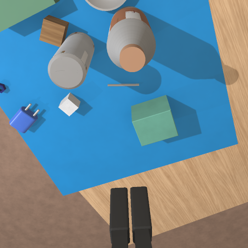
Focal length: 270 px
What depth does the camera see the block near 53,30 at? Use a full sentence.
The block near 53,30 is at a depth of 0.441 m.
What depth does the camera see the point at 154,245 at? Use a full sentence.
The point at 154,245 is at a depth of 2.016 m.
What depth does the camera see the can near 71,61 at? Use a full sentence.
The can near 71,61 is at a depth of 0.366 m.
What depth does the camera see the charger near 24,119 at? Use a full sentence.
The charger near 24,119 is at a depth of 0.543 m.
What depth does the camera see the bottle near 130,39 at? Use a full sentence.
The bottle near 130,39 is at a depth of 0.327 m.
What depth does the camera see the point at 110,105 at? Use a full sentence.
The point at 110,105 is at a depth of 0.551 m.
